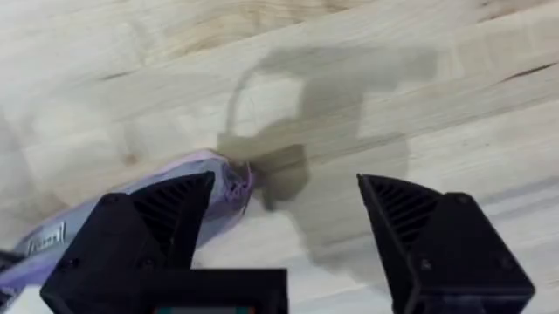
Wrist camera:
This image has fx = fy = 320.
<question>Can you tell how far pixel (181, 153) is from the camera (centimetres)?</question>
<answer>32.5 cm</answer>
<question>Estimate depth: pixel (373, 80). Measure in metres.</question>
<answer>0.315 m</answer>
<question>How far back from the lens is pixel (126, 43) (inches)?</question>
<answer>12.2 in</answer>
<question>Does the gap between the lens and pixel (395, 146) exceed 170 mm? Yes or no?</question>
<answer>Yes</answer>
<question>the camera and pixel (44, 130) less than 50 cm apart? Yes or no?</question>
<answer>Yes</answer>
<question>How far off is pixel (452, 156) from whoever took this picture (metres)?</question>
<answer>0.325 m</answer>
